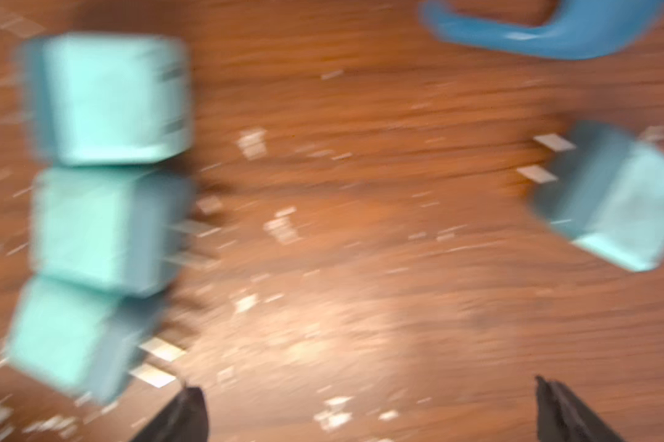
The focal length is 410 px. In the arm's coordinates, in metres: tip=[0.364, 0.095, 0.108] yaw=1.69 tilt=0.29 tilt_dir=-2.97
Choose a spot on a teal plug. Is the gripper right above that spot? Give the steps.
Teal plug: at (106, 83)
Spot straight below the gripper: (357, 259)
Error right in the picture ~ -0.088 m
Error up in the picture ~ 0.071 m
Picture right, in the arm's axes = (cos(yaw), sin(yaw)) = (cos(1.69), sin(1.69)) = (-0.119, 0.993)
Picture up, in the arm's axes = (-sin(yaw), cos(yaw)) = (-0.993, -0.119)
Move = error right * picture right + error up * picture up = -0.088 * (-0.119, 0.993) + 0.071 * (-0.993, -0.119) = (-0.060, -0.096) m
Target = tip + move = (0.364, 0.095) + (-0.060, -0.096) = (0.304, -0.001) m
Distance to move = sqrt((-0.060)**2 + (-0.096)**2) = 0.113 m
Lined up (within 0.02 m)? 0.113 >= 0.02, so no
